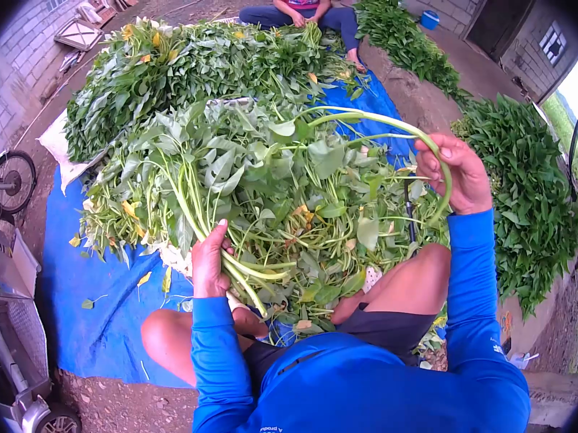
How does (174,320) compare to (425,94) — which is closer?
(174,320)

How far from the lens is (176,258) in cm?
77.7

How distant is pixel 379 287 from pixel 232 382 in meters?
0.43

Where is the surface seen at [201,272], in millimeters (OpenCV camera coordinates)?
(-151, 97, 355)

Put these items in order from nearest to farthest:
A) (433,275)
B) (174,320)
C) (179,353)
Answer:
(179,353), (174,320), (433,275)

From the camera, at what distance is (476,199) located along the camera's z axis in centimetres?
23.9

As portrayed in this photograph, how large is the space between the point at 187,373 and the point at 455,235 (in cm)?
54.0

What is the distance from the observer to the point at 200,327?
1.088 feet

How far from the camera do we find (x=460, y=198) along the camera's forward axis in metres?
0.26

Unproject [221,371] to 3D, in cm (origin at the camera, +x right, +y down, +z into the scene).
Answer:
(-11.5, 26.4, 29.9)

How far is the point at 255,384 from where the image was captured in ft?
1.17

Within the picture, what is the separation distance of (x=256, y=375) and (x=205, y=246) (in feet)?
0.97

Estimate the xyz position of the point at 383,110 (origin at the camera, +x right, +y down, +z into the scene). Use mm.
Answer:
(549, -622, 1111)

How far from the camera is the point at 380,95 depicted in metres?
1.15

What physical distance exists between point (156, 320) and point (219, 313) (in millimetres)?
132

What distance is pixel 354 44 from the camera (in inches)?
46.12

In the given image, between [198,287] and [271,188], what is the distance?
405 mm

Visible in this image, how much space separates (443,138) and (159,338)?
55.9 cm

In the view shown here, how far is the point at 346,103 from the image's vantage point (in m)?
1.11

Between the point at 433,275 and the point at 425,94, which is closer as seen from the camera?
the point at 433,275

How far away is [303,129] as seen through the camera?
370 mm

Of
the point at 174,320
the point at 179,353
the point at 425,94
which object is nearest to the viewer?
the point at 179,353
